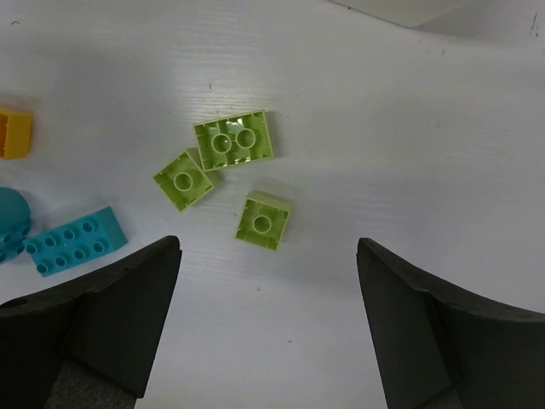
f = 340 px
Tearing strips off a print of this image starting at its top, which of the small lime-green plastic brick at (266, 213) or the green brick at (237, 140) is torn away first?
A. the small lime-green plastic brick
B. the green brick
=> B.
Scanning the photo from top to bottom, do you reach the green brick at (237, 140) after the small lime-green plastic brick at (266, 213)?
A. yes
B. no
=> B.
